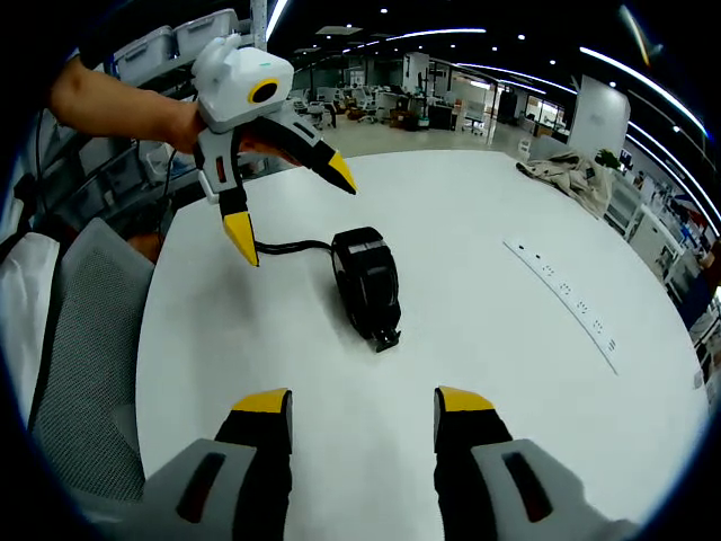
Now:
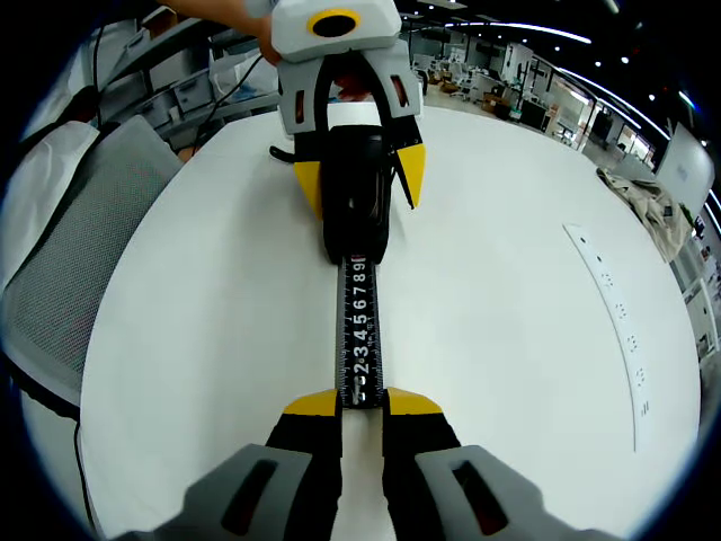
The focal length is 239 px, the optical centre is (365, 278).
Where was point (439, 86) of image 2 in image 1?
[346, 114]
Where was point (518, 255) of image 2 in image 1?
[477, 282]
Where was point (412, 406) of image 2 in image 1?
[466, 402]
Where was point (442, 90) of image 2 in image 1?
[349, 118]
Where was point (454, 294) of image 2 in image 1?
[446, 329]
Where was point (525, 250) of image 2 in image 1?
[480, 276]
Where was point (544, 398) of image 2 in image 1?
[527, 369]
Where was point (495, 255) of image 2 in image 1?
[461, 289]
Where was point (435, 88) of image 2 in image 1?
[343, 117]
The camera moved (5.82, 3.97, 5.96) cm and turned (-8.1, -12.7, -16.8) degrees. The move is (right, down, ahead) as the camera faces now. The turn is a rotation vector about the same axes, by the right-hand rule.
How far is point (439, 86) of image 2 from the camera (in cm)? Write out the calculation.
Match in image 1: (346, 114)
Lens distortion: too large to triangulate
Depth by eye ≈ 368.7 cm
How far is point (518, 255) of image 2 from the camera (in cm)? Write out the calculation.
Match in image 1: (477, 282)
Lens distortion: too large to triangulate
Depth by eye ≈ 18.6 cm
